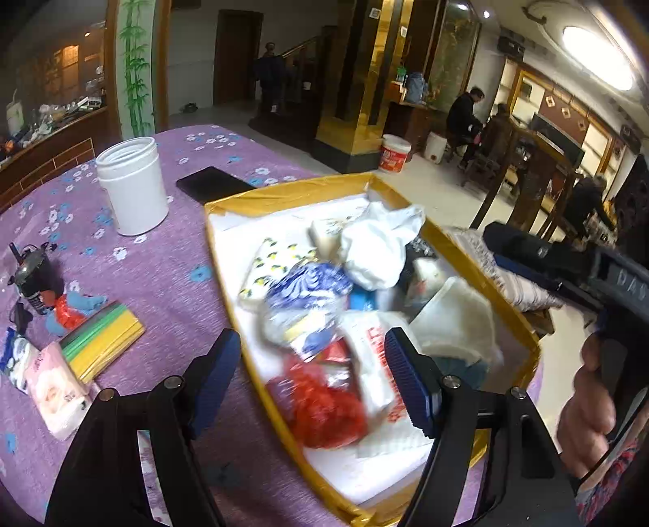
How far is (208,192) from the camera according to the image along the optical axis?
33.6 centimetres

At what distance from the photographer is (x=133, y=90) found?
75.6 centimetres

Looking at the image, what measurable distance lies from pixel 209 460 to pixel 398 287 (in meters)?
0.22

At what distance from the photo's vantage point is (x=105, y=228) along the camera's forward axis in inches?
10.47

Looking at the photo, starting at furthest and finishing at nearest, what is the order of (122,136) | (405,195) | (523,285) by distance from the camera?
(405,195)
(122,136)
(523,285)

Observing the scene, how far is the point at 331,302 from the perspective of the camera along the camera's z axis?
0.18 meters

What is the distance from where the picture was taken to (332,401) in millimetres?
140

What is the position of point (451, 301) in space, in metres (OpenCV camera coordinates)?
(0.131, 0.033, 0.206)

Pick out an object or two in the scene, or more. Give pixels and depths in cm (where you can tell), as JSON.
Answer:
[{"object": "black phone", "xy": [213, 185], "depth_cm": 34.9}, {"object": "white cloth", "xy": [377, 253], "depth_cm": 20.8}, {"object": "yellow-rimmed box", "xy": [284, 193], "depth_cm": 29.4}, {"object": "blue-and-white tissue pack", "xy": [304, 292], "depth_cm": 17.6}, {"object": "green-yellow pack", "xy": [102, 341], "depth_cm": 14.6}, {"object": "red mesh bag", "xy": [325, 410]}]

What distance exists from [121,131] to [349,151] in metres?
1.74

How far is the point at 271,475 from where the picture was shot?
0.12 meters

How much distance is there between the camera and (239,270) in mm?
244

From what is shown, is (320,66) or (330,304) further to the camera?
(320,66)

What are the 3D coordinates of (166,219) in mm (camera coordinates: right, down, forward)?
(-194, -62, 292)

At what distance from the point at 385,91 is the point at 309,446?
7.758 ft

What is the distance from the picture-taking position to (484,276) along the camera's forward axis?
8.58 inches

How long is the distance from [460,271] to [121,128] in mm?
1437

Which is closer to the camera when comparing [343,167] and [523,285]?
[523,285]
